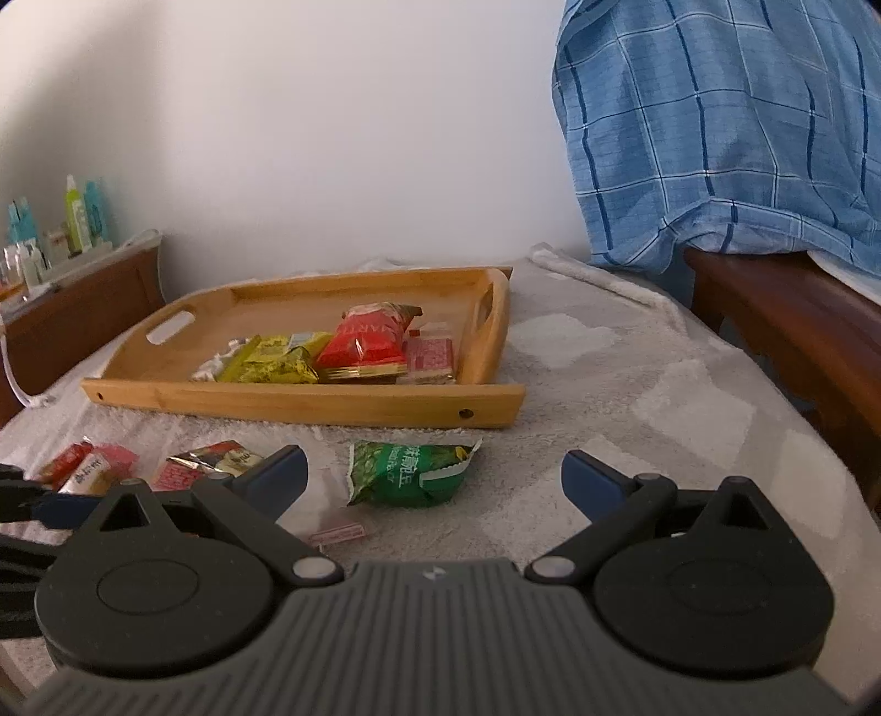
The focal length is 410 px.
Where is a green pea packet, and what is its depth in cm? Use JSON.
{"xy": [410, 473], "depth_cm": 17.6}
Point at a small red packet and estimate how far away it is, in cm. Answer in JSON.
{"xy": [431, 357], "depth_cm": 27.5}
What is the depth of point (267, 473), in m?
0.10
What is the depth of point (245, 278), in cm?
75.0
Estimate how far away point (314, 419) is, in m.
0.24
